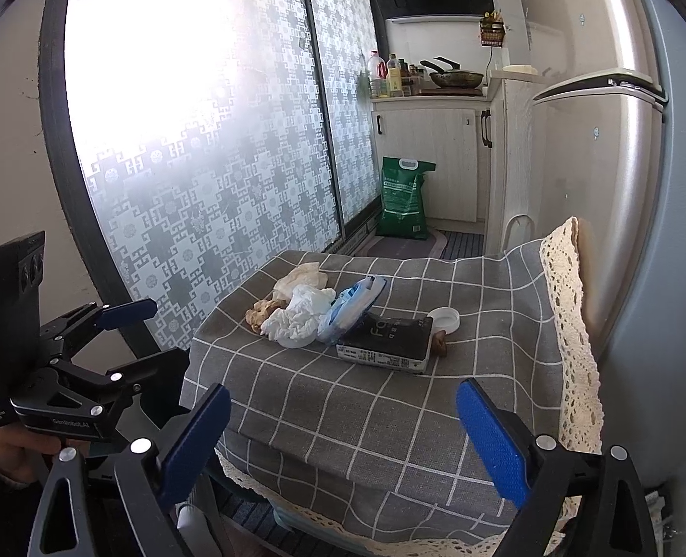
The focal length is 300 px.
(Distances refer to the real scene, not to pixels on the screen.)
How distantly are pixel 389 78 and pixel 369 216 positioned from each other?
77.3 centimetres

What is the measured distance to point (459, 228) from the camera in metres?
1.486

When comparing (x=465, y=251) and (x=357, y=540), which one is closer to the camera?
(x=357, y=540)

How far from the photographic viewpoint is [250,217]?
0.768 meters

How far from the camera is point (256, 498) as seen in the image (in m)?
0.450

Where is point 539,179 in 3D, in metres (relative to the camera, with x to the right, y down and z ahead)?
(0.381, -0.200, 0.461)

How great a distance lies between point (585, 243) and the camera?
17.5 cm

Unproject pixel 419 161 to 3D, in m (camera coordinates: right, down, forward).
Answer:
(0.386, -0.602, 1.387)

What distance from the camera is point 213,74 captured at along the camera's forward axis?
54.6 cm

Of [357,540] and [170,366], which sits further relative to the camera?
[357,540]

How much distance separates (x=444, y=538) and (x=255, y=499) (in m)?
0.476

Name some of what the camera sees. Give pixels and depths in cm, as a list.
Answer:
- white lid (443, 318): 26.5 cm
- crumpled white tissue (294, 318): 25.1 cm
- blue-and-white wrapper (349, 306): 20.7 cm
- dark carton (387, 342): 21.9 cm

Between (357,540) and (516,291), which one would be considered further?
(516,291)

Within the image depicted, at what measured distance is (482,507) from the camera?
0.115 m

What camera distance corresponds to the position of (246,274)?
782 mm

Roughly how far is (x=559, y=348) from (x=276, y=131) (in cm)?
88.0

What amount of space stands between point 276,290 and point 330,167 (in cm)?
92.3

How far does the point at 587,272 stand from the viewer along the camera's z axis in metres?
0.170
